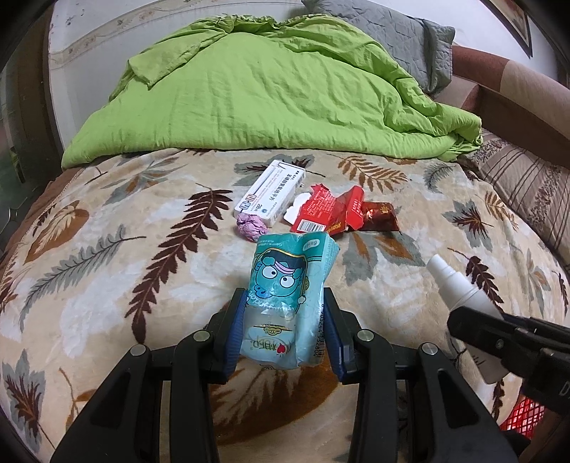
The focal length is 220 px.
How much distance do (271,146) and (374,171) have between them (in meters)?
0.22

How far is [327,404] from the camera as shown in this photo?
0.381 ft

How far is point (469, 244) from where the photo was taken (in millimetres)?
243

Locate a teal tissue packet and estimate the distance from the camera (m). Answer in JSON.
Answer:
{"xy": [290, 281], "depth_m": 0.115}

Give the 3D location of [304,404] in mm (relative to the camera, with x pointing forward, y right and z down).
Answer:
(117, 14, 114)

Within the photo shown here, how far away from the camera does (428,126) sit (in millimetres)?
469

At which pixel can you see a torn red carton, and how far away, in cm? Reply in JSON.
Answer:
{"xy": [322, 210], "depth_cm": 27.2}

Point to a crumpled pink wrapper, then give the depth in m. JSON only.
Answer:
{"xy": [251, 226], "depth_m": 0.231}

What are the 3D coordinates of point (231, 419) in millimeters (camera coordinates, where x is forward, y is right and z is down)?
(105, -35, 121)

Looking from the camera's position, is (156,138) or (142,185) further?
(156,138)

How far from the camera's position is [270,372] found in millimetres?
135

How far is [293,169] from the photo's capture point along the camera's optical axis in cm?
30.4

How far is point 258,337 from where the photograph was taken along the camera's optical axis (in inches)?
4.05

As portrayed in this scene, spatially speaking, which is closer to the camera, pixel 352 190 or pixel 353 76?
pixel 352 190

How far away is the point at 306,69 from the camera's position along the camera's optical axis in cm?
46.4

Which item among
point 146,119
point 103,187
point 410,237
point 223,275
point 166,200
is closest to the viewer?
point 223,275

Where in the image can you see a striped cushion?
[527,185]

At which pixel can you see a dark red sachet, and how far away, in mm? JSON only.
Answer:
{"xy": [379, 216], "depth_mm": 244}

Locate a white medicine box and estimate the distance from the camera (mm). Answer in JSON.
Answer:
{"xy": [273, 192], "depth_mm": 276}

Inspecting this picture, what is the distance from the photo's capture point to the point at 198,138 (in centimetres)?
40.6

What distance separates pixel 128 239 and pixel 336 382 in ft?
0.86

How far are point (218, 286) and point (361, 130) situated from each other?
0.46m

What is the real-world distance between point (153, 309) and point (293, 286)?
0.449 ft
